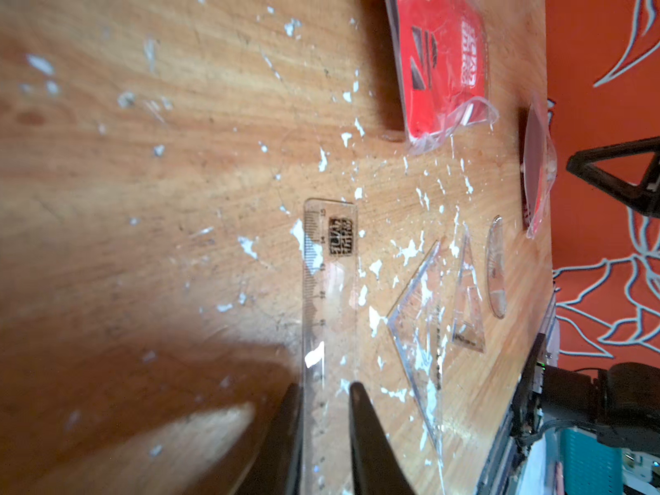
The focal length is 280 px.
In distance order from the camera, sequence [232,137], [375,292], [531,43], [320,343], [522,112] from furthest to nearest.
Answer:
[531,43]
[522,112]
[375,292]
[320,343]
[232,137]

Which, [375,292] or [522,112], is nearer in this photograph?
[375,292]

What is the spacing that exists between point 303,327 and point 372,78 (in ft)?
0.356

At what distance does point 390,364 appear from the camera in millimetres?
144

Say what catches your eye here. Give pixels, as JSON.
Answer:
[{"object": "clear ruler", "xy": [329, 291]}]

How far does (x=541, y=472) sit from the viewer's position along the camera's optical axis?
0.493 meters

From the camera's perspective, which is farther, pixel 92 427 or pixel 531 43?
pixel 531 43

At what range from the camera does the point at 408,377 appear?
157 millimetres

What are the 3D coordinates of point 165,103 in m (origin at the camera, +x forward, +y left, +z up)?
(0.068, 0.041, 0.034)

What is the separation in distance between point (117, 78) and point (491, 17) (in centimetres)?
32.7

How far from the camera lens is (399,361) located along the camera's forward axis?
0.151 metres

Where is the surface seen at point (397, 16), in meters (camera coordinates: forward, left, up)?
(0.112, -0.028, 0.089)

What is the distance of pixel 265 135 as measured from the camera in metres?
0.089

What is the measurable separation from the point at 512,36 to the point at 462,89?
0.243 meters

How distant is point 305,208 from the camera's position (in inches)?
4.00

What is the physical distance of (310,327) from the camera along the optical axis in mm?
105

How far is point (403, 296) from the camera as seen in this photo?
0.152 m

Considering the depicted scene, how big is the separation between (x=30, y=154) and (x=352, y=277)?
101 mm
